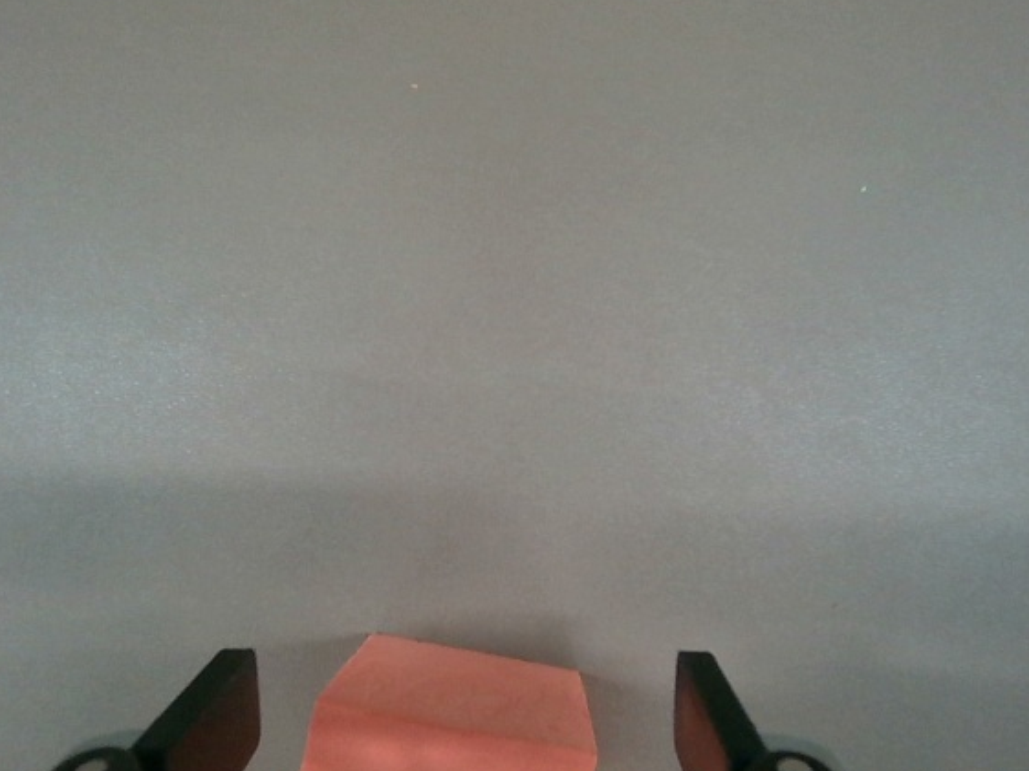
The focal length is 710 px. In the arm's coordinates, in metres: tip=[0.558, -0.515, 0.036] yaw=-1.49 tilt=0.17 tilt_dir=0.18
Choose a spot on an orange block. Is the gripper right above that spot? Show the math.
Orange block: at (442, 749)
Where the gripper would land: (466, 691)
Offset right in the image ≈ -0.003 m
Offset up in the image ≈ -0.006 m
Image right, in the arm's axes = (cos(yaw), sin(yaw)) = (cos(-1.49), sin(-1.49)) = (0.081, -0.997)
Image up, in the arm's axes = (-sin(yaw), cos(yaw)) = (0.997, 0.081)
Move = offset right · image right + offset up · image up = -0.003 · (0.081, -0.997) + (-0.006) · (0.997, 0.081) = (-0.006, 0.003) m
New position = tip + move = (0.558, -0.515) + (-0.006, 0.003) = (0.552, -0.512) m
Distance to move = √((-0.006)² + 0.003²) = 0.007 m
Lined up (within 0.02 m)? 0.007 < 0.02, so yes
